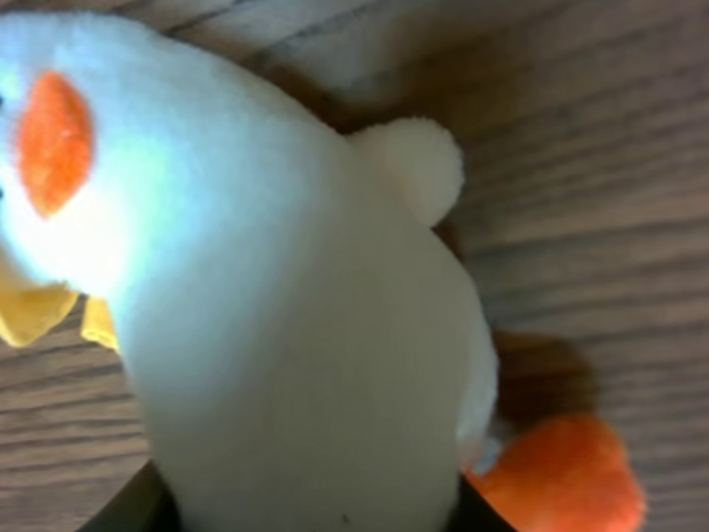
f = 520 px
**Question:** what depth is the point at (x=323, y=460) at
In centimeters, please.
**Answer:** around 6.6 cm

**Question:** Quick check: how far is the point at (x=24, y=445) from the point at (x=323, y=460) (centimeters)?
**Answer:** around 13.2 cm

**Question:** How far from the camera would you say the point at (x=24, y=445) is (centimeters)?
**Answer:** around 15.0 cm

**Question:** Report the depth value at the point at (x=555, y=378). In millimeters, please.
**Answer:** around 135 mm

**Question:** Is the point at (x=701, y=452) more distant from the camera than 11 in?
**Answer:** no

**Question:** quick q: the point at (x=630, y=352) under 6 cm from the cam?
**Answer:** no

